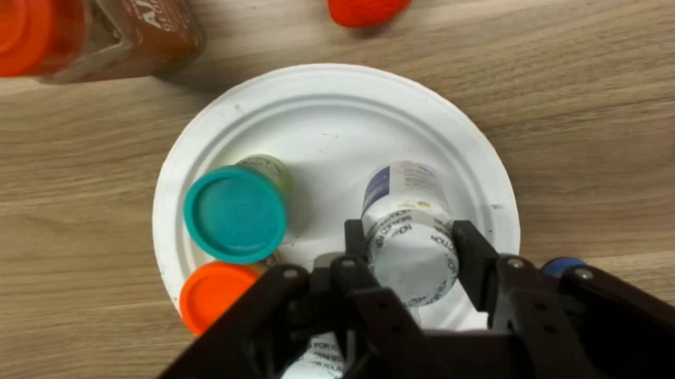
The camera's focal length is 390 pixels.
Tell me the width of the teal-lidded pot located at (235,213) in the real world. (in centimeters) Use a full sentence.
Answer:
Edge to edge, the teal-lidded pot located at (235,213) spans 5.1 cm.
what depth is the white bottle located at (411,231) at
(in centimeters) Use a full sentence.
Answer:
From the viewpoint of this photo, the white bottle located at (411,231) is 15.3 cm away.
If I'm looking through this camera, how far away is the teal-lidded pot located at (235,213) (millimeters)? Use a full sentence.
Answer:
The range from the camera to the teal-lidded pot located at (235,213) is 191 mm.
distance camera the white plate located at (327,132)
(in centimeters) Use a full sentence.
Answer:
From the viewpoint of this photo, the white plate located at (327,132) is 22.4 cm away.
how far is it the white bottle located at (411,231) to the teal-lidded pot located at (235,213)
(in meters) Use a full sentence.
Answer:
In the real scene, the white bottle located at (411,231) and the teal-lidded pot located at (235,213) are separated by 0.088 m, point to point.
